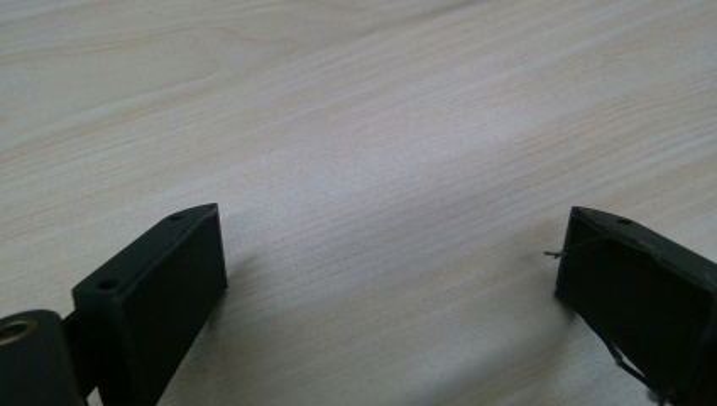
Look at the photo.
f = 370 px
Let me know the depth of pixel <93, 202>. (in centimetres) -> about 11.4 cm
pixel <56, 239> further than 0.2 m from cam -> no
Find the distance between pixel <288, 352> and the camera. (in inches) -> about 3.8 in
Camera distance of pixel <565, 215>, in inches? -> about 4.4 in
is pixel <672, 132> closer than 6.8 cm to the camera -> no
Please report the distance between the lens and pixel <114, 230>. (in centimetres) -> about 11.0 cm
